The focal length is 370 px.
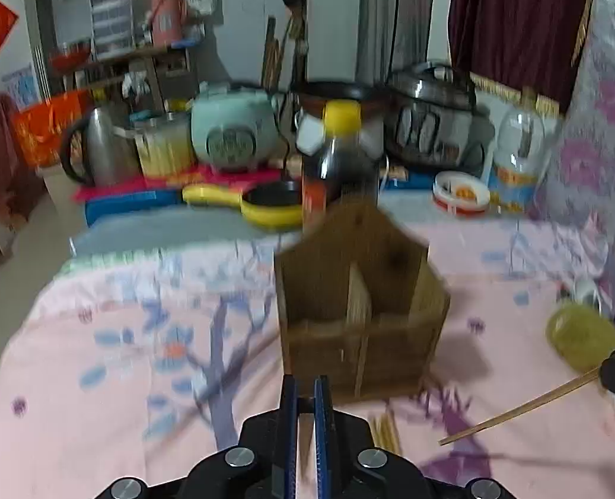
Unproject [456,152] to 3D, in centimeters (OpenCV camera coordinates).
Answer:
(39.7, -27.0, 90.4)

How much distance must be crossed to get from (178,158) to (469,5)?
919mm

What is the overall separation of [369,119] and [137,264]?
0.620m

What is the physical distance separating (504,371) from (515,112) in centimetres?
55.8

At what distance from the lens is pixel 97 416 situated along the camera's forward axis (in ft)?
1.044

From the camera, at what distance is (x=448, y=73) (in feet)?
2.847

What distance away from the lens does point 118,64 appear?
165.6 cm

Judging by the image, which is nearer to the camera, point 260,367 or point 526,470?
point 526,470

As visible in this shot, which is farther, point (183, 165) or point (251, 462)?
point (183, 165)

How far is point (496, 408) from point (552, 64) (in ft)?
2.097

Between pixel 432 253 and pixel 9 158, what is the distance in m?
2.004

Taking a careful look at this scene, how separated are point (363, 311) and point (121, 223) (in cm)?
64.0

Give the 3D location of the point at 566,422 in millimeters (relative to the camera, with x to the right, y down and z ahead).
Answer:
(299, 187, 304)

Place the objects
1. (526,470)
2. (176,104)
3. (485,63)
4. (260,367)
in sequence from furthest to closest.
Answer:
(176,104), (485,63), (260,367), (526,470)

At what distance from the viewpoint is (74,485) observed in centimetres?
24.5

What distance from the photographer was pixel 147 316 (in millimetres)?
460

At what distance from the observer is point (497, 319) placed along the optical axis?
44.9 cm

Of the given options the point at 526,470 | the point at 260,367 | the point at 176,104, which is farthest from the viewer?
the point at 176,104

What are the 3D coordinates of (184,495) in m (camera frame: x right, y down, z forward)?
(-0.024, 0.046, 0.055)

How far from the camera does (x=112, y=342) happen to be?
41.6 centimetres

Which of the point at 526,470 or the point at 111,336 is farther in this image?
the point at 111,336

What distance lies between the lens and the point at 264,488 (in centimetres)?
6.3

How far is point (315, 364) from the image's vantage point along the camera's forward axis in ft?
1.007
